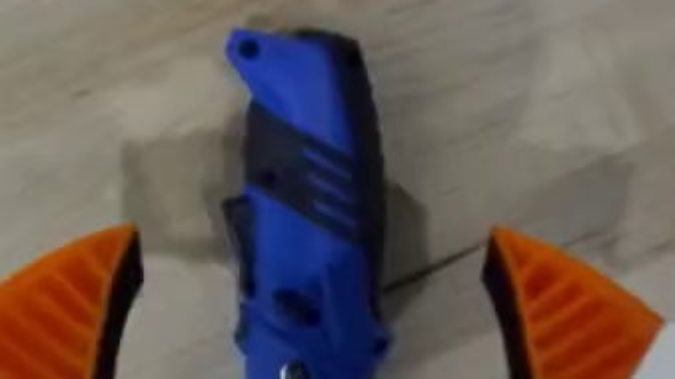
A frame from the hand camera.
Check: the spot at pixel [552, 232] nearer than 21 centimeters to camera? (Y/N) N
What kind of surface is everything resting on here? A pale, wood-look surface
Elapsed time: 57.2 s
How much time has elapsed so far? 57.2 seconds
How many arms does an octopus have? An octopus has eight arms.
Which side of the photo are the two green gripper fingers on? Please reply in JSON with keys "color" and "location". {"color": "orange, not green", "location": "one on the left and one on the right"}
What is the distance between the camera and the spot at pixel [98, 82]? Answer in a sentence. The camera is 26.1 centimeters from the spot at pixel [98, 82].
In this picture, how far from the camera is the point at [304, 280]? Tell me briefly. 21.5 centimeters.
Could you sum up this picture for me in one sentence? A blue and black handheld tool, which looks like a folding knife, lies on a pale wood-look surface between two orange gripper fingers.
